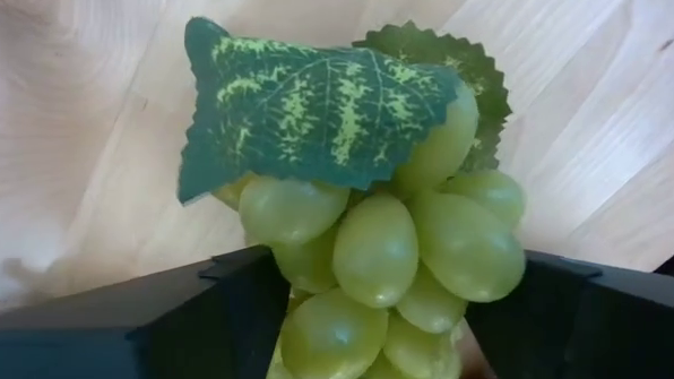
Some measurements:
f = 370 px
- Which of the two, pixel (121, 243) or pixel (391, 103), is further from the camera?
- Pixel (121, 243).
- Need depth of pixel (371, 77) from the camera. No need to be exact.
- 6 cm.
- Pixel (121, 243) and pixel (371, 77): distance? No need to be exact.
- 9 cm.
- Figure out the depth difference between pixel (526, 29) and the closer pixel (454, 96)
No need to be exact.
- 3 cm.
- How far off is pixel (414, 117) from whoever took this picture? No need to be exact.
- 6 cm.
